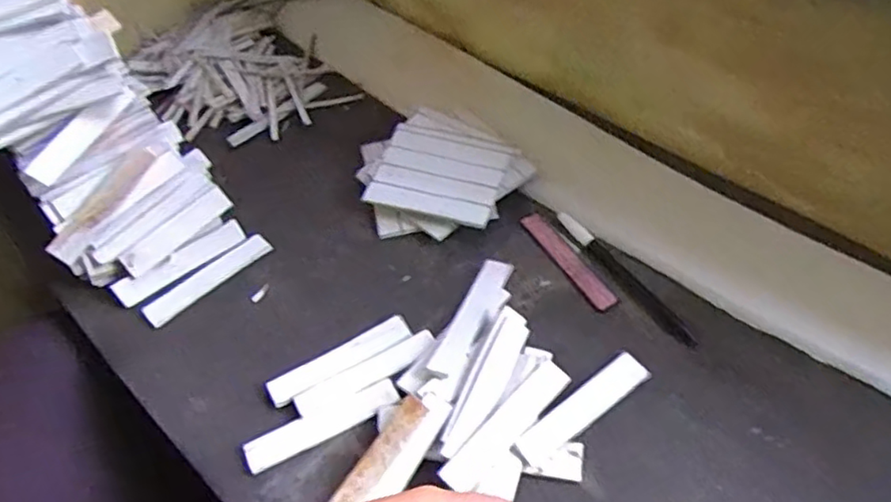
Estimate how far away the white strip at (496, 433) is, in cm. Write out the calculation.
Edge pixels: (560, 368), (449, 486)
Real span ≈ 10.7 cm
Span in the image = √((560 − 449)² + (486 − 368)²) = 162 px
Focal length ≈ 620 px
Distance = focal length × real span / span in the image = 620 × 10.7 / 162 = 41.0 cm
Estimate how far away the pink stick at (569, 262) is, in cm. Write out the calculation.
Edge pixels: (525, 216), (610, 308)
Real span ≈ 10.1 cm
Span in the image = √((610 − 525)² + (308 − 216)²) = 125 px
Distance = focal length × real span / span in the image = 620 × 10.1 / 125 = 50.1 cm
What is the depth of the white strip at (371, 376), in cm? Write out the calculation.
Edge pixels: (296, 411), (433, 339)
Real span ≈ 11.1 cm
Span in the image = √((433 − 296)² + (411 − 339)²) = 155 px
Distance = focal length × real span / span in the image = 620 × 11.1 / 155 = 44.4 cm
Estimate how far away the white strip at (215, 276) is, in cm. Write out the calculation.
Edge pixels: (146, 320), (266, 239)
Real span ≈ 11.8 cm
Span in the image = √((266 − 146)² + (320 − 239)²) = 145 px
Distance = focal length × real span / span in the image = 620 × 11.8 / 145 = 50.5 cm
